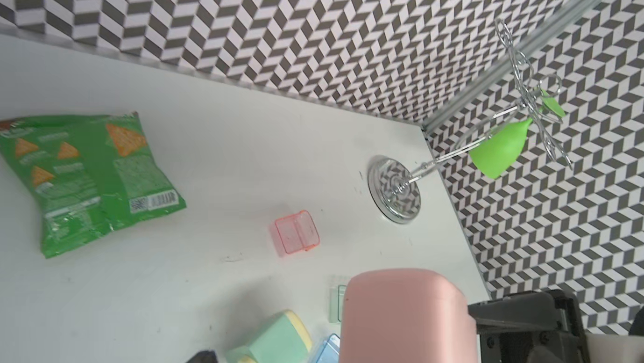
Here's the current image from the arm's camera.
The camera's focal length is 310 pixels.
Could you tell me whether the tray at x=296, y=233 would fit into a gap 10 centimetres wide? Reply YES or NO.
YES
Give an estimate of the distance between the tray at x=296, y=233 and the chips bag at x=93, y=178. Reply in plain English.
I get 27.9 centimetres.
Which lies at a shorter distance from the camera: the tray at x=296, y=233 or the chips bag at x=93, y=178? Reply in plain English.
The chips bag.
